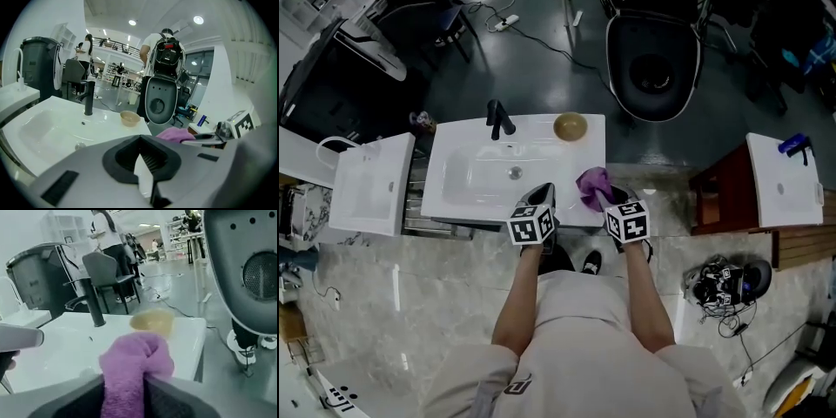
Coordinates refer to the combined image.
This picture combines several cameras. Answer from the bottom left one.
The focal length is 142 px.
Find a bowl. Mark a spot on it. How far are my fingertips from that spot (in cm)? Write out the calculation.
Where the fingertips would meet: pixel (117, 369), depth ~ 10.7 cm
Bowl: pixel (153, 319), depth ~ 37.5 cm
Forward = object depth - fingertip depth = 37.5 - 10.7 = 26.8 cm
Right of the fingertips ~ 8.0 cm
Down from the fingertips ~ -0.5 cm
Straight-line distance = sqrt(forward**2 + right**2 + down**2) = sqrt(26.8**2 + 8.0**2 + (-0.5)**2) = 28.0 cm
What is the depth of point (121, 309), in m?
1.790
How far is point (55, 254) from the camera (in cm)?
129.4
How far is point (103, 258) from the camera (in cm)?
137.9
